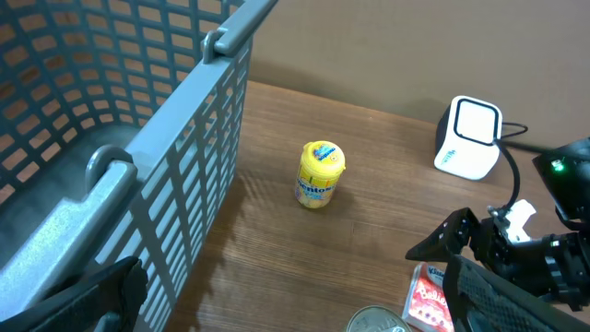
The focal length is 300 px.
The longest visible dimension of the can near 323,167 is 10 cm.
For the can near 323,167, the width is 5 cm.
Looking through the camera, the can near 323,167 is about 37 cm away.
